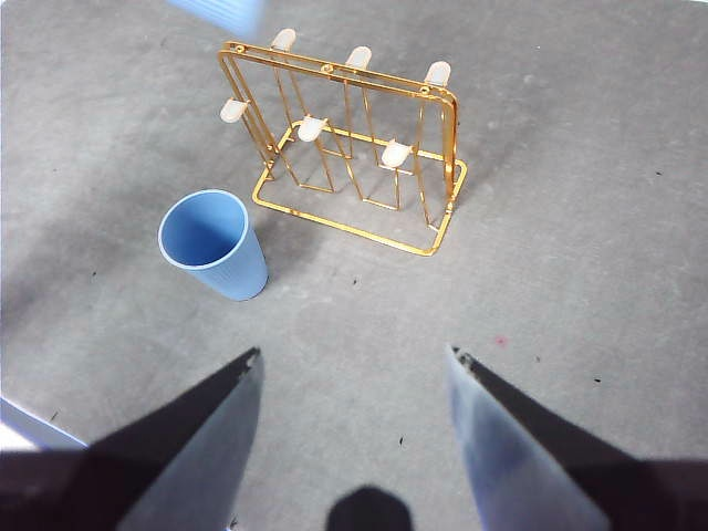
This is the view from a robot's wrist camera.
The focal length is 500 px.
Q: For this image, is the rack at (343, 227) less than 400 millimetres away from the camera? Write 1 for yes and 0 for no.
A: 0
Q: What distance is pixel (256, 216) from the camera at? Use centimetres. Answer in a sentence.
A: Measured from the camera, pixel (256, 216) is 58.0 centimetres away.
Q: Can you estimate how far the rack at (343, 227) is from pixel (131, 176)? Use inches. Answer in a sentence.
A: As the crow flies, pixel (131, 176) to the rack at (343, 227) is 11.2 inches.
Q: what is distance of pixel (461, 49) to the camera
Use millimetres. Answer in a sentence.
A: Pixel (461, 49) is at a depth of 659 millimetres.
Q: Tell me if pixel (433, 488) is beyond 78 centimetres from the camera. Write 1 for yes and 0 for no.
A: 0
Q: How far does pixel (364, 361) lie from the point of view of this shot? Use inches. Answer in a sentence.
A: From where the picture was taken, pixel (364, 361) is about 19.3 inches away.
